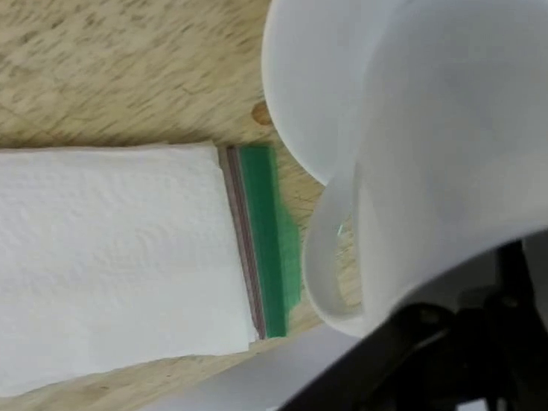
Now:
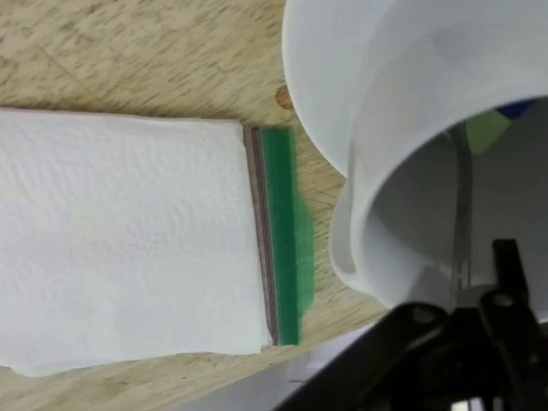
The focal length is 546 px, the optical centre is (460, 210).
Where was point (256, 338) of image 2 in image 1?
[243, 337]
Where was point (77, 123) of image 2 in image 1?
[24, 161]
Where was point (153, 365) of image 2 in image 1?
[135, 370]
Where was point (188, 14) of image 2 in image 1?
[144, 36]
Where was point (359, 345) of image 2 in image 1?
on the gripper
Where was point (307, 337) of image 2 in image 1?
[294, 328]
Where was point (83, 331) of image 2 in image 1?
[57, 353]
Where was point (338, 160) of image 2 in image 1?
[322, 174]
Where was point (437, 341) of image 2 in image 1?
on the gripper
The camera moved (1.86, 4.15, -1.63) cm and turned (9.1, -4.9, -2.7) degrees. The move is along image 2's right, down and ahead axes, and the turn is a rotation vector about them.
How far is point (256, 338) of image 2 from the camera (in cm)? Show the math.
In image 1: (243, 337)
Lens distortion: small
With the camera's turn undone = (243, 337) rotated by (-9.1, 4.9, 2.7) degrees = (278, 417)
Parallax in y = 417 - 338 = 79 px
Pixels from centre = 417 - 210 = 207 px
Depth = (focal length * move down - pixels from centre * move ahead) / parallax = (546 * 4.15 - 207 * (-1.63)) / 79 = (2265.9 - (-337.41)) / 79 = 2603.31 / 79 = 33.0 cm
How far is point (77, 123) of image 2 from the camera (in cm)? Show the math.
In image 1: (24, 161)
Lens distortion: small
With the camera's turn undone = (24, 161) rotated by (-9.1, 4.9, 2.7) degrees = (98, 230)
Parallax in y = 230 - 123 = 107 px
Pixels from centre = 230 - 210 = 20 px
Depth = (focal length * move down - pixels from centre * move ahead) / parallax = (546 * 4.15 - 20 * (-1.63)) / 107 = (2265.9 - (-32.6)) / 107 = 2298.5 / 107 = 21.5 cm
